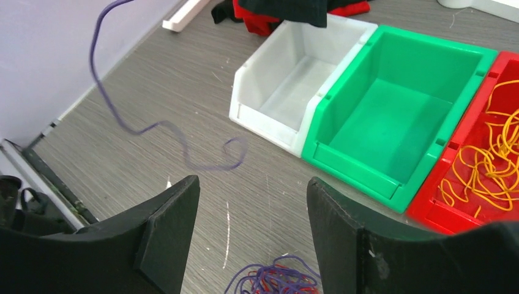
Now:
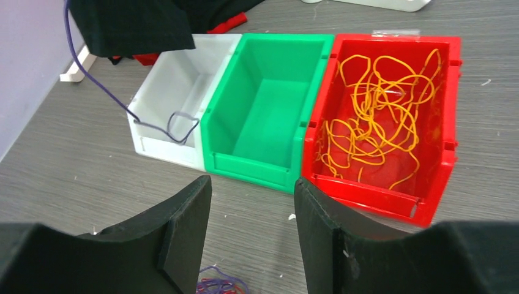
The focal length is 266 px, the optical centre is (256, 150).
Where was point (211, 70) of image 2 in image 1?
[321, 54]
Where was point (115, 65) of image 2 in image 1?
[216, 24]
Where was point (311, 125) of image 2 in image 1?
[451, 145]
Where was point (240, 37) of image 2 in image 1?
[375, 27]
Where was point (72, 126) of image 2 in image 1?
[163, 73]
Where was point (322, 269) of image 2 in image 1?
on the gripper
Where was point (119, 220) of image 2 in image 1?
[195, 177]
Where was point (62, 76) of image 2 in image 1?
[164, 23]
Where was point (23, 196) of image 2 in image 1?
[107, 127]
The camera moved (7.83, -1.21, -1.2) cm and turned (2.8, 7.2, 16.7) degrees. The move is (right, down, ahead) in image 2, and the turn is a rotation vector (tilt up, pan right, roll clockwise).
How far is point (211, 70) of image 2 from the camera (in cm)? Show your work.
Same point in image 1: (321, 54)
Lens distortion: small
Corrected for the turn = (321, 54) rotated by (-2.8, -7.2, -16.7) degrees = (259, 60)
Parallax in x = 259 - 211 = 48 px
Pixels from centre = 259 - 256 = 3 px
Depth = (focal length · move right - pixels from centre · move ahead) / parallax = (266 · 7.83 - 3 · (-1.2)) / 48 = (2082.78 - (-3.6)) / 48 = 2086.38 / 48 = 43.5 cm
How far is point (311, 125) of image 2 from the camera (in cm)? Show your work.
Same point in image 1: (451, 145)
Lens distortion: small
Corrected for the turn = (451, 145) rotated by (-2.8, -7.2, -16.7) degrees = (397, 111)
Parallax in x = 397 - 311 = 86 px
Pixels from centre = 397 - 256 = 141 px
Depth = (focal length · move right - pixels from centre · move ahead) / parallax = (266 · 7.83 - 141 · (-1.2)) / 86 = (2082.78 - (-169.2)) / 86 = 2251.98 / 86 = 26.2 cm
